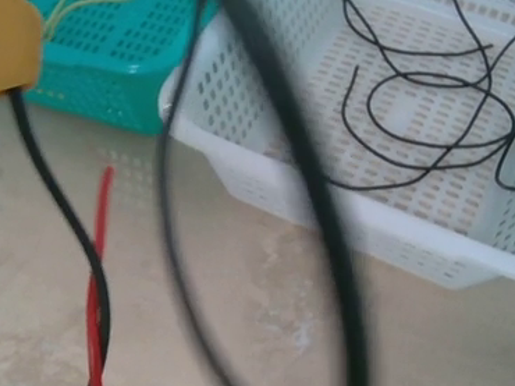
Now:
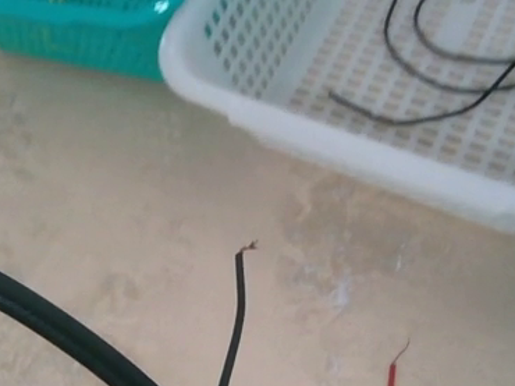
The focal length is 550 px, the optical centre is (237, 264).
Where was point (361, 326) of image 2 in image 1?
[321, 365]
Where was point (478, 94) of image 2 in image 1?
[420, 170]
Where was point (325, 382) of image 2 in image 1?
out of view
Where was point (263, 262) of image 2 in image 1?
[231, 303]
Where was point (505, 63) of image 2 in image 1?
[442, 148]
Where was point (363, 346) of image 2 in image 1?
[324, 383]
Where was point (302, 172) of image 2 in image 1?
[268, 224]
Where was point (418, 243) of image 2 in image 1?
[371, 293]
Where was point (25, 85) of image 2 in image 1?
out of view
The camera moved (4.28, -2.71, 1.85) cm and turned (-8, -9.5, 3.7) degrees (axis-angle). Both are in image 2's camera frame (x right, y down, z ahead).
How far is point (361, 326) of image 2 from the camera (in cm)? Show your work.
Same point in image 1: (321, 365)
Lens distortion: small
Without the rotation = (321, 365) rotated by (8, 9.5, -3.7) degrees = (420, 281)
Disparity in x = 420 - 361 = 59 px
Pixels from centre = 420 - 237 = 183 px
Depth = (focal length * move right - pixels from centre * move ahead) / disparity = (550 * 4.28 - 183 * 1.85) / 59 = (2354 - 338.55) / 59 = 2015.45 / 59 = 34.2 cm
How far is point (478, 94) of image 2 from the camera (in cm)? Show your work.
Same point in image 1: (420, 170)
Lens distortion: small
Without the rotation = (420, 170) rotated by (8, 9.5, -3.7) degrees = (528, 62)
Disparity in x = 528 - 478 = 50 px
Pixels from centre = 528 - 237 = 291 px
Depth = (focal length * move right - pixels from centre * move ahead) / disparity = (550 * 4.28 - 291 * 1.85) / 50 = (2354 - 538.35) / 50 = 1815.65 / 50 = 36.3 cm
